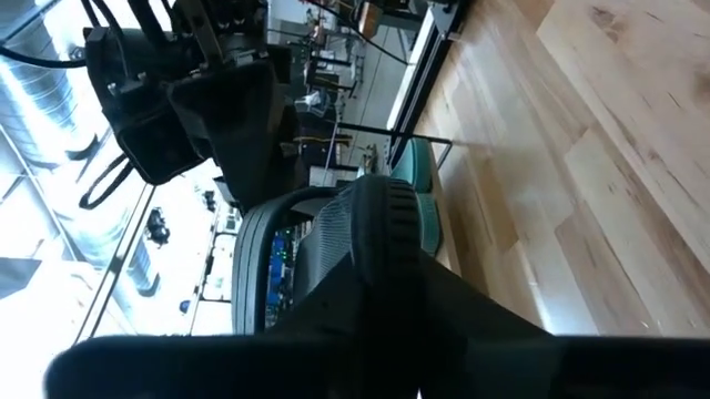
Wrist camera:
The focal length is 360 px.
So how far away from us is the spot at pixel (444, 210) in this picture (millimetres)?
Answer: 479 mm.
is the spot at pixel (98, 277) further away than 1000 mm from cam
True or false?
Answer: True.
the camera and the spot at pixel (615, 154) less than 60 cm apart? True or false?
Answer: True.
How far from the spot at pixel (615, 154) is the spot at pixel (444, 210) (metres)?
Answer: 0.222 m.
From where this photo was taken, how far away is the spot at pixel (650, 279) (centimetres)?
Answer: 24.5 cm.
